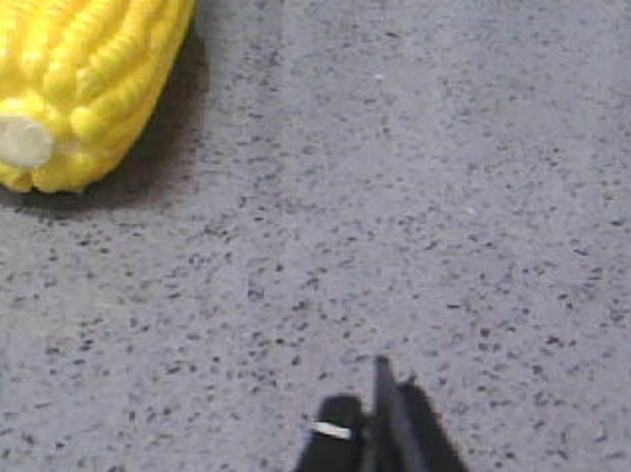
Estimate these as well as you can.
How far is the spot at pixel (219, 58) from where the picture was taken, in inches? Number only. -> 12.8
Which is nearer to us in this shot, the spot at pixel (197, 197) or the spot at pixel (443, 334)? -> spot at pixel (443, 334)
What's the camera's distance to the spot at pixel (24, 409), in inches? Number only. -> 7.7
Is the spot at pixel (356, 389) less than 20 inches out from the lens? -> Yes.
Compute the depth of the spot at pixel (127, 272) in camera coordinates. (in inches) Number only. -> 9.1
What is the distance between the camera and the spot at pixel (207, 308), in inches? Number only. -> 8.7
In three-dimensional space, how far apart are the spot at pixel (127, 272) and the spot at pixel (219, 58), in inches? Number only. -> 4.6
